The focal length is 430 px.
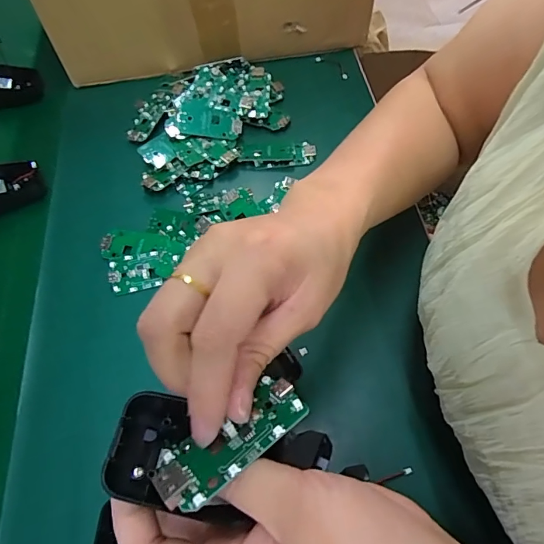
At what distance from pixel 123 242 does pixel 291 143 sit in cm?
19.5

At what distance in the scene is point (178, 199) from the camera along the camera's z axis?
1.348ft

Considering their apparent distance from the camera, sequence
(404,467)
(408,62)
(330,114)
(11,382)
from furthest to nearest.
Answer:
(408,62), (330,114), (11,382), (404,467)

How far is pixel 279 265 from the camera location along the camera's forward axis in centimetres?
16.7

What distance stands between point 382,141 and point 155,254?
207 mm

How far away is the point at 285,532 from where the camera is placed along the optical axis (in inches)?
5.80

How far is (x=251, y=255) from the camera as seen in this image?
0.533 feet

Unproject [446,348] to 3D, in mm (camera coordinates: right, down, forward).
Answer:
(84, 37, 206)

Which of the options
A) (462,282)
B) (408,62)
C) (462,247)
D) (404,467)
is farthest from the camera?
(408,62)

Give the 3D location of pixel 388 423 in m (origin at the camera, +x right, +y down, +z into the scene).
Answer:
(0.084, 0.109, 0.309)

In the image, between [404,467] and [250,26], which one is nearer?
[404,467]

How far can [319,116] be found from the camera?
1.518 ft

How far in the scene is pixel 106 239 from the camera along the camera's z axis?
1.259 ft

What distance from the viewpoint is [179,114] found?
0.431 meters

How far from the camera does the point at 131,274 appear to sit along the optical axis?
1.203ft

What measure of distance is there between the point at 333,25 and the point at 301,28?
37 millimetres

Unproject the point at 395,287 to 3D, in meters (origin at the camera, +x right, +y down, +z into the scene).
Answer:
(0.102, 0.013, 0.356)

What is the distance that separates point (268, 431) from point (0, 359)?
0.305 metres

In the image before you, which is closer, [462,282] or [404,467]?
[462,282]

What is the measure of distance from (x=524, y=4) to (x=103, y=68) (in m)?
0.427

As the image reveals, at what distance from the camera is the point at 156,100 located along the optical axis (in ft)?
1.525

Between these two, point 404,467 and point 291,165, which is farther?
point 291,165
